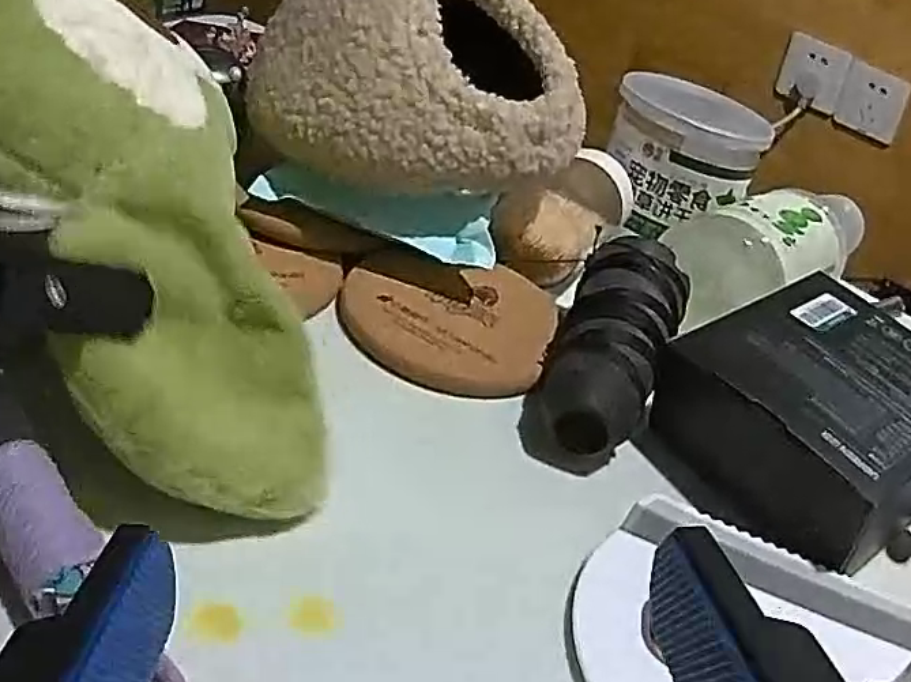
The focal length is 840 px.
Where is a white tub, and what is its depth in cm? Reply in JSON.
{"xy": [691, 151], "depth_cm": 40.8}
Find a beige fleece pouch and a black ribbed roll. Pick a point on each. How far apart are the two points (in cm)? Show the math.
Beige fleece pouch: at (411, 70), depth ≈ 32.1 cm
Black ribbed roll: at (609, 342), depth ≈ 30.2 cm
Offset across the image ≈ 12.9 cm
Depth offset = 32.1 − 30.2 = 1.9 cm
Total distance = √(offset across the image² + depth offset²) = √(12.9² + 1.9²) = 13.0 cm
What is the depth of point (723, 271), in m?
0.351
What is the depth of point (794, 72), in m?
0.977
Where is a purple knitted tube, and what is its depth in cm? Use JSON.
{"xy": [10, 478], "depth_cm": 19.9}
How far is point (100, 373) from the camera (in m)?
0.214
